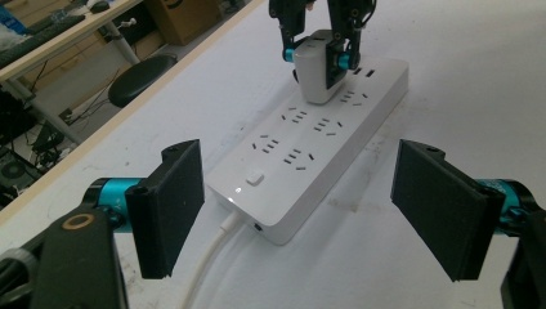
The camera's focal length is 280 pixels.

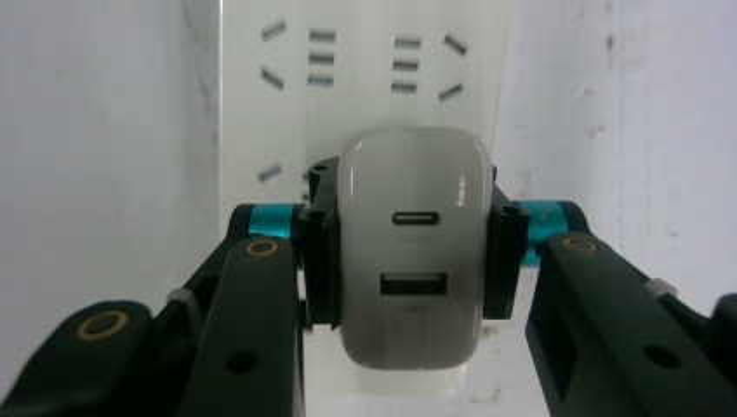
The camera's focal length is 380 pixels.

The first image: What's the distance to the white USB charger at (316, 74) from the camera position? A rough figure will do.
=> 24 centimeters
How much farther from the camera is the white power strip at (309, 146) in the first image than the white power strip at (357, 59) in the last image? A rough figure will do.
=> 12 centimeters
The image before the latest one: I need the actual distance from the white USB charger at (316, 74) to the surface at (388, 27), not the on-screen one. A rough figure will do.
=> 22 centimeters
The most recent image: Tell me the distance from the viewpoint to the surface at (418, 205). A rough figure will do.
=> 6 centimeters
